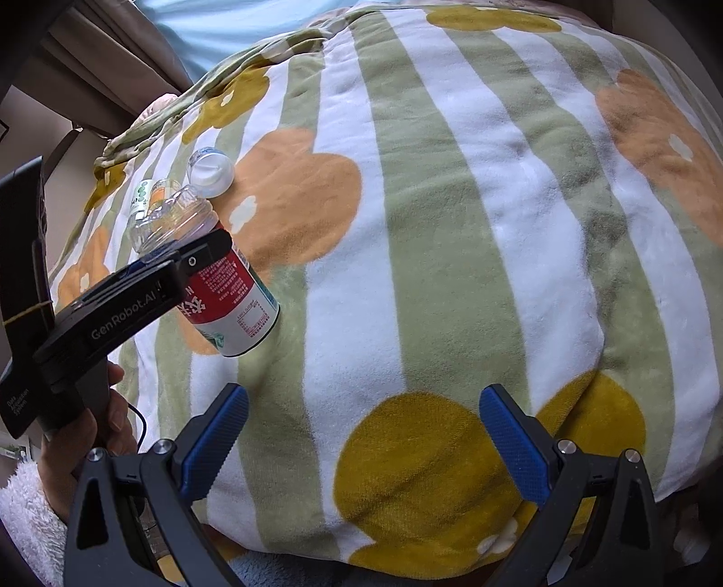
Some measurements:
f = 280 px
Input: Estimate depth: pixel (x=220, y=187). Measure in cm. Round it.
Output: Estimated at 28 centimetres.
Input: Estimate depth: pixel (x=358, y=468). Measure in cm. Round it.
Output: Estimated at 15 centimetres.
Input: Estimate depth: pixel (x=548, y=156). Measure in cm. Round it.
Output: Estimated at 17 centimetres.
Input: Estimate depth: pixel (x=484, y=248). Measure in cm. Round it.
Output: Estimated at 17 centimetres.
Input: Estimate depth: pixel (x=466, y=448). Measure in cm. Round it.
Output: Estimated at 14 centimetres.
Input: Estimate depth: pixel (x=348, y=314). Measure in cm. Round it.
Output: Estimated at 19 centimetres.
